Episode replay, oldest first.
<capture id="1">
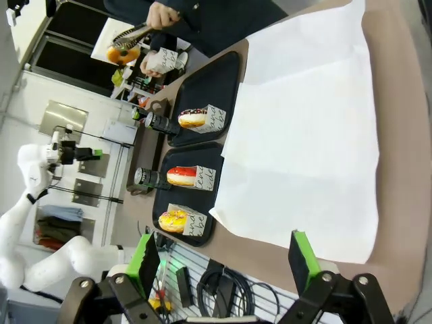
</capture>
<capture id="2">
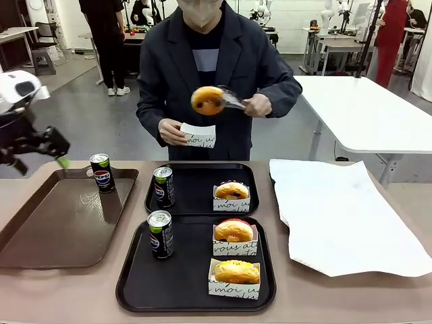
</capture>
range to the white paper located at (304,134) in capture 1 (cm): 39
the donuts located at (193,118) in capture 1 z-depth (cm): 59
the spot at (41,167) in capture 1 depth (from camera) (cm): 72
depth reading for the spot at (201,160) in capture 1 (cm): 65
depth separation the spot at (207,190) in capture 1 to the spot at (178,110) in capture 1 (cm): 22
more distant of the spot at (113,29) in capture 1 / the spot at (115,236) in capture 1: spot at (115,236) in capture 1
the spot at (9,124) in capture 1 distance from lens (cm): 284
